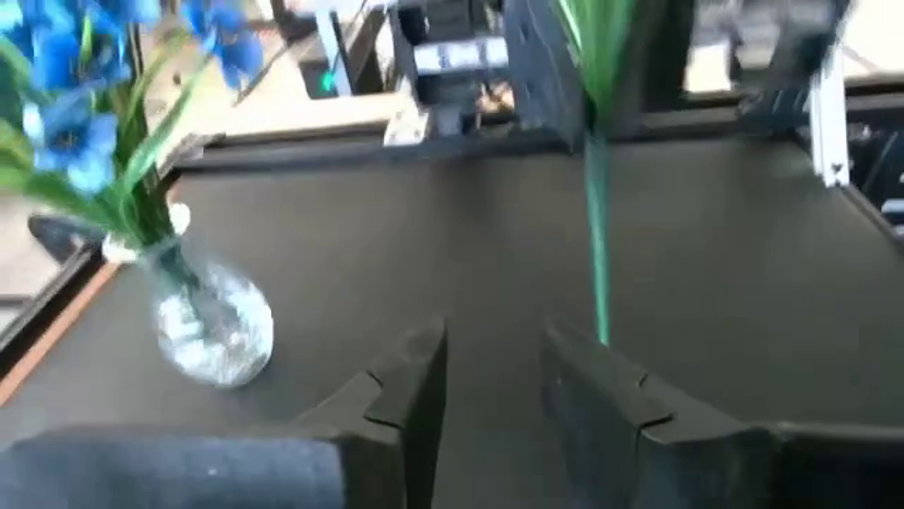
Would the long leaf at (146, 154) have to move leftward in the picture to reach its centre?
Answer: no
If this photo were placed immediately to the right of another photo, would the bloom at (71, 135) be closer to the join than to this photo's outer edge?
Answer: yes
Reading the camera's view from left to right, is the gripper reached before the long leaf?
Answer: no
